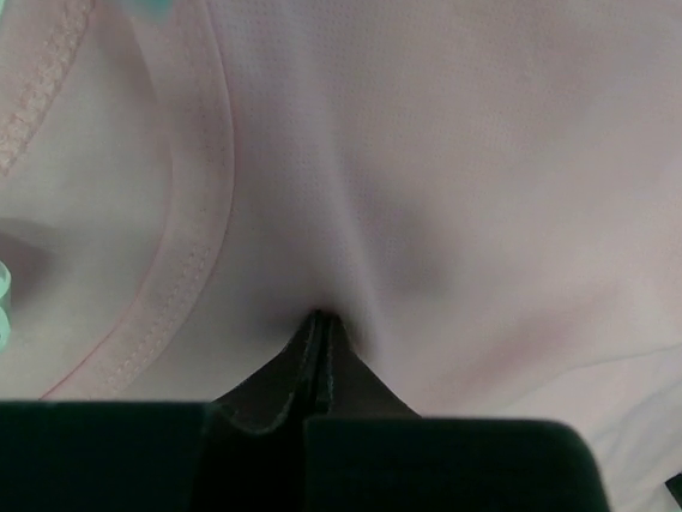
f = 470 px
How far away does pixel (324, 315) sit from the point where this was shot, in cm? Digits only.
14.0

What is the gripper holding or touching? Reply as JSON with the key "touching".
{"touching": "pale pink fabric"}

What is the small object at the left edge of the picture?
A mint-green rounded plastic-looking item

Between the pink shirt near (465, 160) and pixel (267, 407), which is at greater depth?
pink shirt near (465, 160)

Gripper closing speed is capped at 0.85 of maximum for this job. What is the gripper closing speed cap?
0.85 of maximum

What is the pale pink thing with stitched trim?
A garment, likely a shirt

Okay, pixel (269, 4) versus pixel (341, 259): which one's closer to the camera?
pixel (269, 4)

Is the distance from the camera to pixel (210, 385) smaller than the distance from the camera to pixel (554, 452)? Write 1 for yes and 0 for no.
0

